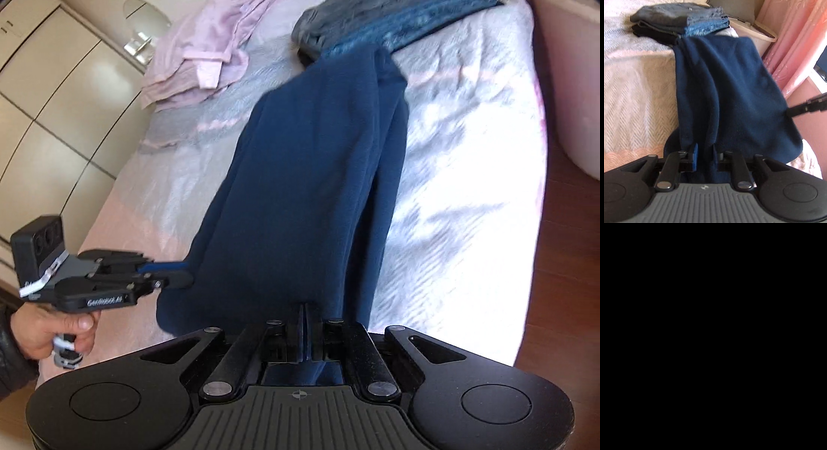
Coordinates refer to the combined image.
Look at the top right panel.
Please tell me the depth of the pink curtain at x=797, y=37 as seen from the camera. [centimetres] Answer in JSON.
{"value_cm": 65.5}

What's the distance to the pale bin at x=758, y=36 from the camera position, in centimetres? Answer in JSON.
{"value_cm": 70.2}

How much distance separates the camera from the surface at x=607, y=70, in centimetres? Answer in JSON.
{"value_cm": 25.0}

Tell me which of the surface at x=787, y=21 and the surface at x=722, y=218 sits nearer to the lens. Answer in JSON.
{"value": "surface at x=722, y=218"}

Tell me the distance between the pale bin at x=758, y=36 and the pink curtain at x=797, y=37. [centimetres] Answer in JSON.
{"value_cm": 26.1}

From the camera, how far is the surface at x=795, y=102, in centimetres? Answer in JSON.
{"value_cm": 85.9}

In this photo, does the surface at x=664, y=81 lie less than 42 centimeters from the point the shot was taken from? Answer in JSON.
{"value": true}

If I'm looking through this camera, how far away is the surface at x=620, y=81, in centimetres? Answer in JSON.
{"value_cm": 24.3}

